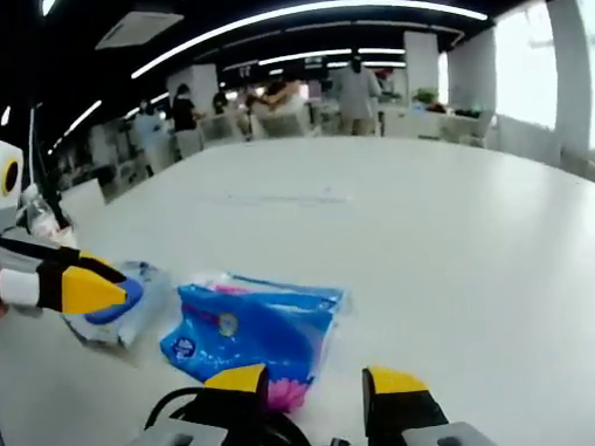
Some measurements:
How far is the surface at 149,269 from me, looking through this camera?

10 inches

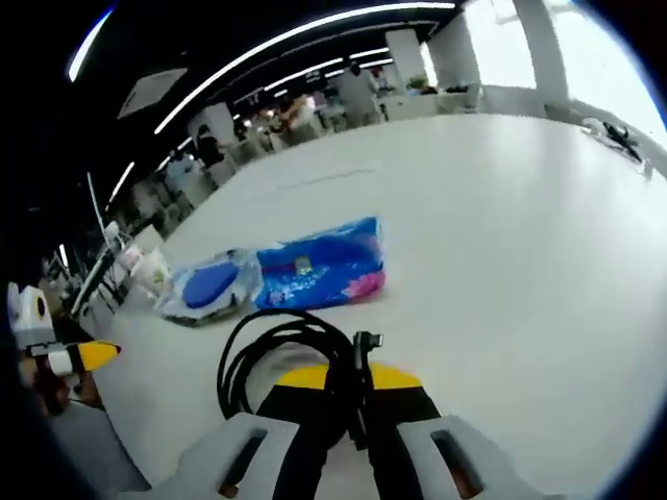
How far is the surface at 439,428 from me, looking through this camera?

2 inches

